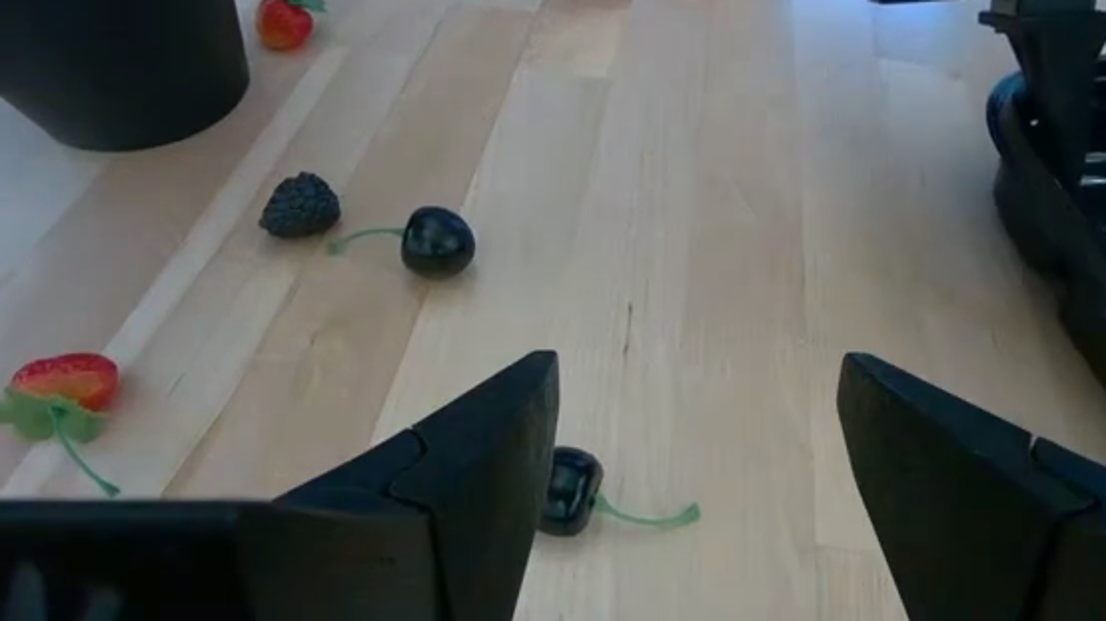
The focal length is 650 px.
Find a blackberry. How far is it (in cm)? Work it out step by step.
Position in the image: (304, 208)
Edges: (261, 213), (335, 197)
Apparent span = sqrt((335 - 261)**2 + (213 - 197)**2) = 76 px
Real span ~ 2.6 cm
Distance = focal length * real span / apparent span = 650 * 2.6 / 76 = 22.2 cm
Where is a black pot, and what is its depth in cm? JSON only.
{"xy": [122, 42], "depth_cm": 22.2}
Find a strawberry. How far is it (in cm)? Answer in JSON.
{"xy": [286, 22], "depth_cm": 29.8}
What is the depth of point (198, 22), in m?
0.240
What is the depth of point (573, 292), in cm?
23.9
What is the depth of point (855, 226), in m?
0.275
